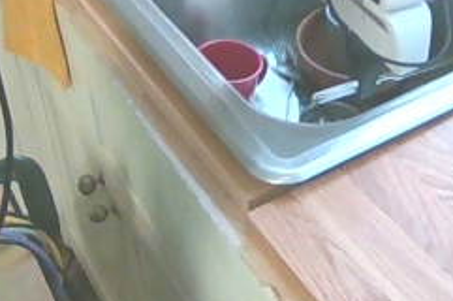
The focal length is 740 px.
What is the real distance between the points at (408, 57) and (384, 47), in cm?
3.3
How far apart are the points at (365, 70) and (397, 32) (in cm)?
12.8
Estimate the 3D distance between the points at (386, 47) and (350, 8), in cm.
7.9
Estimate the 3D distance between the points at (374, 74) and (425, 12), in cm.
14.5
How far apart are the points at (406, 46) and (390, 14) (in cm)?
3.9
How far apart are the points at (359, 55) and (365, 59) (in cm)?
1.4
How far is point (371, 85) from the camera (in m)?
0.902
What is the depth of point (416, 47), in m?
0.773
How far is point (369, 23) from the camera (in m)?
0.814
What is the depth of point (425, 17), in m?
0.765
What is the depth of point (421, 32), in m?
0.768
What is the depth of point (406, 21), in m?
0.758
